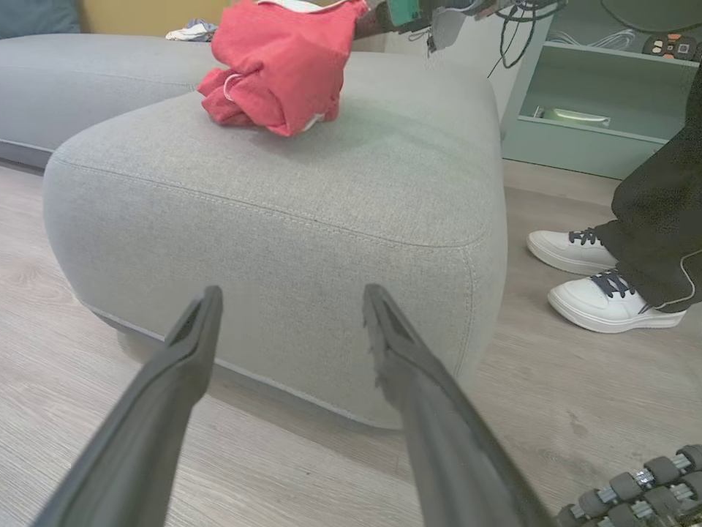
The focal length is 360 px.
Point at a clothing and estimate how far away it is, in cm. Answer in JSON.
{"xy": [276, 65], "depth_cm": 31.8}
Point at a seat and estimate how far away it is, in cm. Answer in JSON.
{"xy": [291, 198], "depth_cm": 33.2}
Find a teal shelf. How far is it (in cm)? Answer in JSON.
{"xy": [582, 146], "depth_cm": 133.6}
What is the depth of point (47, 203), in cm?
44.2
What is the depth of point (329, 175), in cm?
34.6
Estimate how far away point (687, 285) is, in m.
0.60
